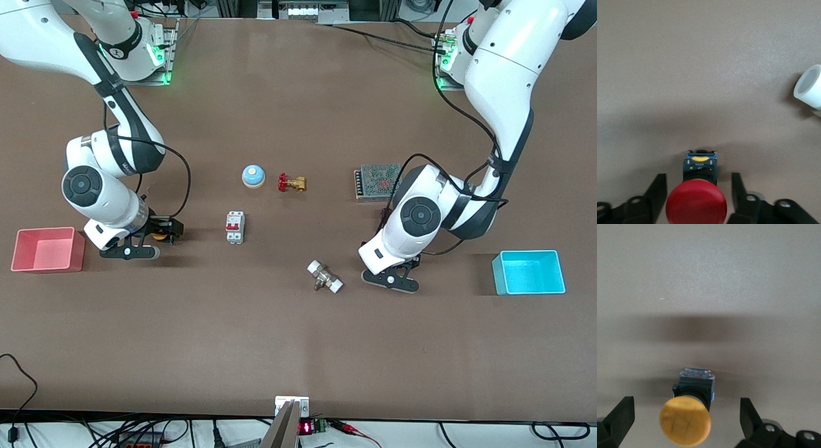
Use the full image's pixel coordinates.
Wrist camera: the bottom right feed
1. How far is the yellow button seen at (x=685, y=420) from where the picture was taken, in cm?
around 12.8 cm
